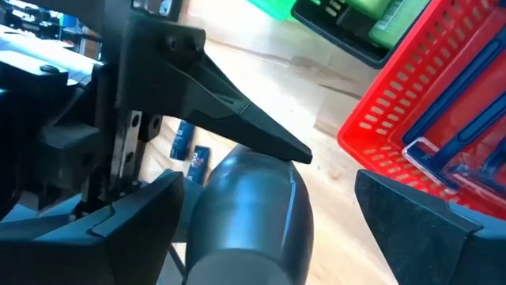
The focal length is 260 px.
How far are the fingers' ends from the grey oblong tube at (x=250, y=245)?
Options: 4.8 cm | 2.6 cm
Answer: 4.8 cm
